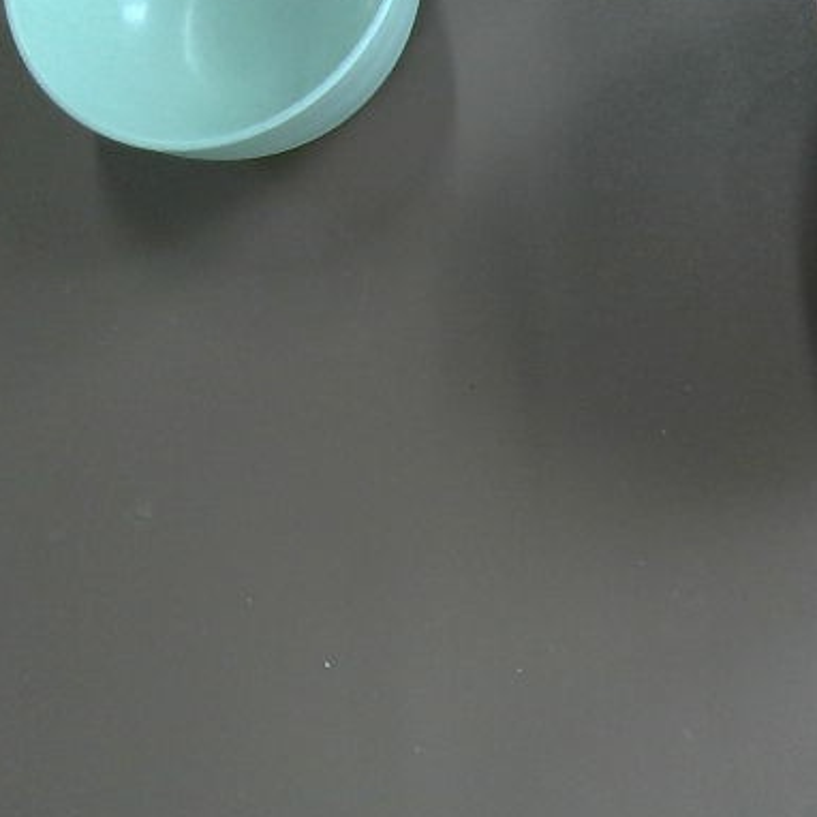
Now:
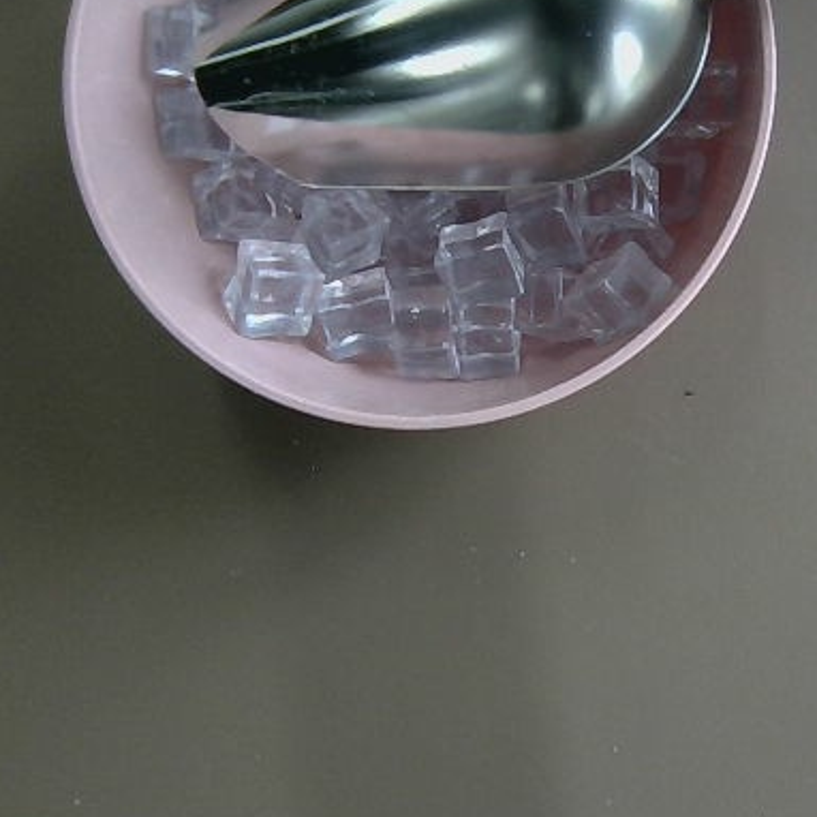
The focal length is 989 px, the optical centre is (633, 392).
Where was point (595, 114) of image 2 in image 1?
out of view
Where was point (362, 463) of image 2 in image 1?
out of view
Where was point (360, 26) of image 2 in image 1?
out of view
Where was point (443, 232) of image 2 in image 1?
out of view
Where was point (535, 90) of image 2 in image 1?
out of view
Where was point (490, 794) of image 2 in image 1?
out of view
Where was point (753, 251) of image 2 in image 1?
out of view
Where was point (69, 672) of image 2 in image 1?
[633, 682]
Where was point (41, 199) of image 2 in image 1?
[600, 143]
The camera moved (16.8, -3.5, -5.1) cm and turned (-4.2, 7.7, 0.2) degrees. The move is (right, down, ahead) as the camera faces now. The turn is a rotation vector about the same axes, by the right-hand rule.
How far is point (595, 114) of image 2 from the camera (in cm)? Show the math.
In image 1: out of view, so can't triangulate
Depth ≈ 27.0 cm
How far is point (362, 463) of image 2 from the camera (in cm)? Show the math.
In image 1: out of view, so can't triangulate
Depth ≈ 36.9 cm
